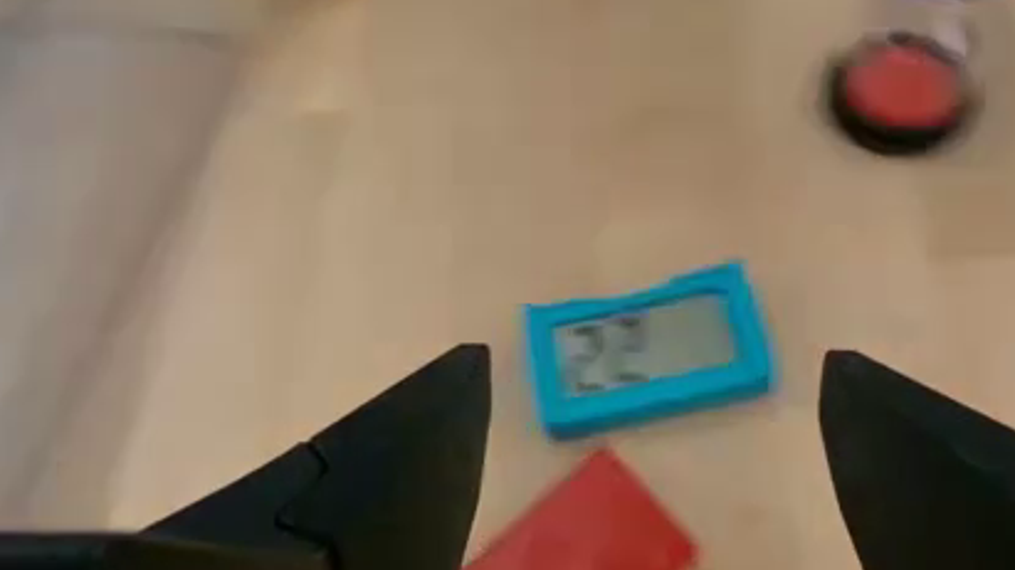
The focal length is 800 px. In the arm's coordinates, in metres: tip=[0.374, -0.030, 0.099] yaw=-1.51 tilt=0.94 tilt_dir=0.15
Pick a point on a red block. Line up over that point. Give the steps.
Red block: pixel (569, 566)
Spot straight below the gripper: (672, 539)
Error right in the picture ≈ -0.023 m
Error up in the picture ≈ -0.006 m
Picture right, in the arm's axes = (cos(yaw), sin(yaw)) = (cos(-1.51), sin(-1.51)) = (0.061, -0.998)
Picture up, in the arm's axes = (-sin(yaw), cos(yaw)) = (0.998, 0.061)
Move = error right · picture right + error up · picture up = -0.023 · (0.061, -0.998) + (-0.006) · (0.998, 0.061) = (-0.007, 0.023) m
New position = tip + move = (0.374, -0.030) + (-0.007, 0.023) = (0.367, -0.007) m
Distance to move = √((-0.007)² + 0.023²) = 0.024 m
Lined up to begin with (within 0.02 m)? 0.024 ≥ 0.02, so no
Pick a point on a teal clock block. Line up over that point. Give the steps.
Teal clock block: pixel (648, 351)
Spot straight below the gripper: (672, 539)
Error right in the picture ≈ -0.003 m
Error up in the picture ≈ 0.048 m
Picture right, in the arm's axes = (cos(yaw), sin(yaw)) = (cos(-1.51), sin(-1.51)) = (0.061, -0.998)
Picture up, in the arm's axes = (-sin(yaw), cos(yaw)) = (0.998, 0.061)
Move = error right · picture right + error up · picture up = -0.003 · (0.061, -0.998) + 0.048 · (0.998, 0.061) = (0.048, 0.006) m
New position = tip + move = (0.374, -0.030) + (0.048, 0.006) = (0.422, -0.024) m
Distance to move = √(0.048² + 0.006²) = 0.048 m
Lined up to begin with (within 0.02 m)? 0.048 ≥ 0.02, so no
